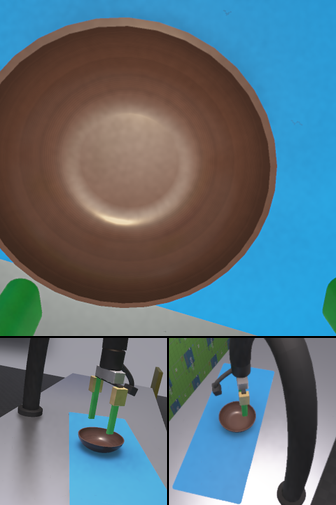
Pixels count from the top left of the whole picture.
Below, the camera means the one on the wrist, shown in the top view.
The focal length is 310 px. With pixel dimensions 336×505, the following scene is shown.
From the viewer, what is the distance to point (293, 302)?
0.21 m

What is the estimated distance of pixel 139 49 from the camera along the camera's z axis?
5.41 inches

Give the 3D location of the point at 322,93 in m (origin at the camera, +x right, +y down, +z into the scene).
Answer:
(0.082, -0.040, 0.169)

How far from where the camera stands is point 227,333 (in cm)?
21.9

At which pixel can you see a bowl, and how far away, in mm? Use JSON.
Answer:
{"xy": [122, 162], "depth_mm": 171}

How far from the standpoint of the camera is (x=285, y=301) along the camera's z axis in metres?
0.21

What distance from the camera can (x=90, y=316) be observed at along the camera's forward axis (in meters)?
0.21

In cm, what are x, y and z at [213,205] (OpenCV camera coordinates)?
(2.4, 2.0, 17.2)

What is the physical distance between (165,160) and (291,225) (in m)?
0.09

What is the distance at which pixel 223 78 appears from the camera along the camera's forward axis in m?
0.14

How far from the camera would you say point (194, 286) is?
0.16 metres

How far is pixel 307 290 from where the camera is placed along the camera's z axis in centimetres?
21.0
